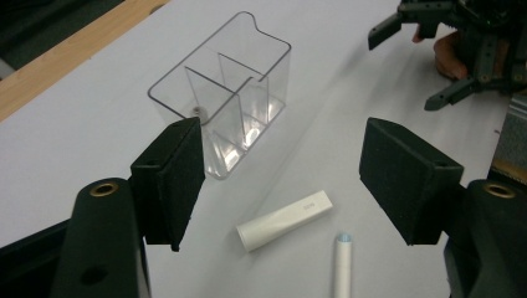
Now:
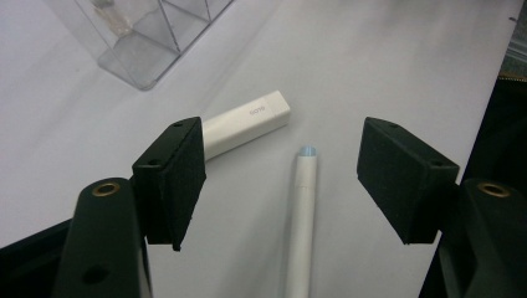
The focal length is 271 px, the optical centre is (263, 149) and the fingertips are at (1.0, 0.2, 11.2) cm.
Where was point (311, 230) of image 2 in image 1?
out of view
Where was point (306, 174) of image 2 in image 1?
[344, 256]
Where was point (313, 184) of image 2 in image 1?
[349, 264]
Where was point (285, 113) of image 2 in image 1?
[328, 208]
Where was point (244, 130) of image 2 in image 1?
[299, 221]
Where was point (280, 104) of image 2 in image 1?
[325, 202]
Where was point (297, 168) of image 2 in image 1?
[337, 250]
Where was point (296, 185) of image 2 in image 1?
[336, 265]
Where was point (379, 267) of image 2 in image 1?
out of view
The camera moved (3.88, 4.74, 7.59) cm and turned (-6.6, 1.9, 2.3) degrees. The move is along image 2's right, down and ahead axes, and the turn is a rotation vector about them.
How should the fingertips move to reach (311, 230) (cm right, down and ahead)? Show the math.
Same point in image 1: out of view, so can't triangulate
Depth by eye ~ 16.1 cm
Right of the camera = (x - centre x) * depth / focal length = (311 - 263) * 16.1 / 271 = 2.9 cm
Down from the camera = (y - centre y) * depth / focal length = (230 - 149) * 16.1 / 271 = 4.8 cm
Offset = (right, down, depth) - fingertips = (2.9, 4.8, 16.1) - (1.0, 0.2, 11.2) = (1.9, 4.6, 4.9) cm
Between the fingers? no
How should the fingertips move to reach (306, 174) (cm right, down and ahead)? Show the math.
Same point in image 1: (344, 256)
Lens distortion: small
Without the rotation = (344, 256) rotated by (6.6, -1.9, -2.3) degrees = (335, 218)
Parallax in y = 218 - 174 = 44 px
Pixels from centre = 218 - 149 = 69 px
Depth = (focal length * move down - pixels from centre * move ahead) / parallax = (271 * 4.74 - 69 * 7.59) / 44 = (1284.54 - 523.71) / 44 = 760.83 / 44 = 17.3 cm
Right of the camera = (x - centre x) * depth / focal length = (306 - 263) * 17.3 / 271 = 2.7 cm
Down from the camera = (y - centre y) * depth / focal length = (174 - 149) * 17.3 / 271 = 1.6 cm
Offset = (right, down, depth) - fingertips = (2.7, 1.6, 17.3) - (1.0, 0.2, 11.2) = (1.7, 1.4, 6.1) cm
Between the fingers? no
